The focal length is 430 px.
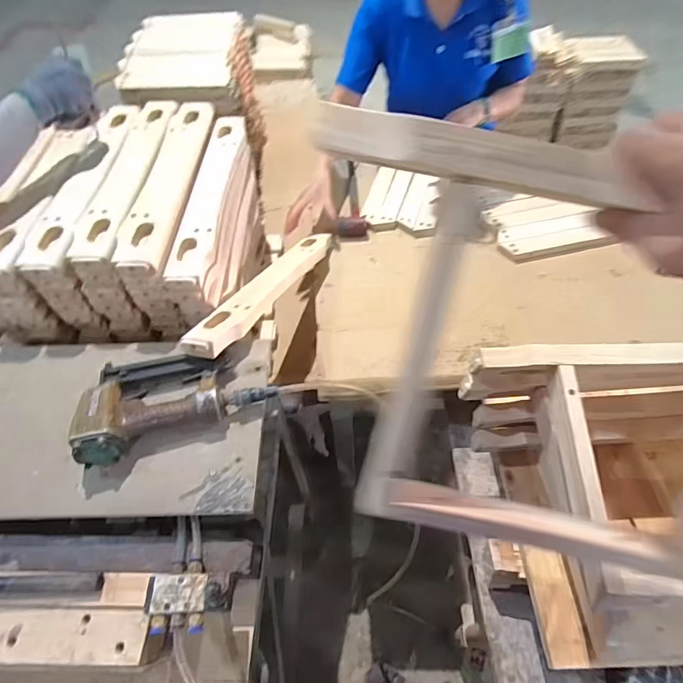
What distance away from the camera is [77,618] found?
0.53 meters

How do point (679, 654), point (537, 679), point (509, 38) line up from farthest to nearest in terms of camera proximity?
1. point (509, 38)
2. point (537, 679)
3. point (679, 654)

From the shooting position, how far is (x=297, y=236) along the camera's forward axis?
117.1 centimetres

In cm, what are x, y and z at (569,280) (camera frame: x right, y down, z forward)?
(48.7, -13.1, 91.2)

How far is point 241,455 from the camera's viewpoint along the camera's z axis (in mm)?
597

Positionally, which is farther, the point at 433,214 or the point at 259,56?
the point at 259,56

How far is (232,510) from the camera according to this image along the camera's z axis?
55.7 cm

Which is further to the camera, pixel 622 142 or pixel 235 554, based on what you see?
pixel 235 554

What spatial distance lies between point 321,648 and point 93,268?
117.4 cm

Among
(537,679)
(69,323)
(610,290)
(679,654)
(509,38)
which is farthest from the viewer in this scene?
(509,38)

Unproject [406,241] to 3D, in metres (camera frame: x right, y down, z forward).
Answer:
(0.154, -0.238, 1.011)

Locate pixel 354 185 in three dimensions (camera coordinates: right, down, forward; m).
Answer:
(0.036, -0.415, 1.138)

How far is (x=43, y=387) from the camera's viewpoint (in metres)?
0.69

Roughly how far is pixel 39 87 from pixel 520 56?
101.2 cm

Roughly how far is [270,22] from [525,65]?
5.984 ft

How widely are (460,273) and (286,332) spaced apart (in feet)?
1.38

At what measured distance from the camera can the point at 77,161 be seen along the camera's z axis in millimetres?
794

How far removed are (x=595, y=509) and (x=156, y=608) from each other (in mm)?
535

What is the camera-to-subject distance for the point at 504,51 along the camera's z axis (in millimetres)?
1005

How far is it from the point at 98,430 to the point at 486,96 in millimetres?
1119

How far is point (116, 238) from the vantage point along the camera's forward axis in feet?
2.22

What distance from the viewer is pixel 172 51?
1.13 m

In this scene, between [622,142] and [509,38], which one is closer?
[622,142]
